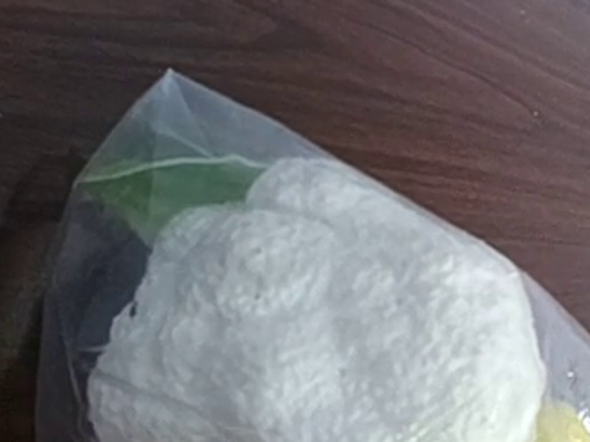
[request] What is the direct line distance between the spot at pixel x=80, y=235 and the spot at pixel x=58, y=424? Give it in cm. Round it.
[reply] 6 centimetres
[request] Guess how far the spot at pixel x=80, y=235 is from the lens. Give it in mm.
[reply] 185 millimetres
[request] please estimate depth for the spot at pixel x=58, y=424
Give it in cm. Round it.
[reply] 16 centimetres
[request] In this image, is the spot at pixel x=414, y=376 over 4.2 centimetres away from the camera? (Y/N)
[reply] Y
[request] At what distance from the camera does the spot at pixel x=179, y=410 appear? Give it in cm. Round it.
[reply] 10 centimetres
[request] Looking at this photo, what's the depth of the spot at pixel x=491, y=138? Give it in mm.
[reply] 335 millimetres
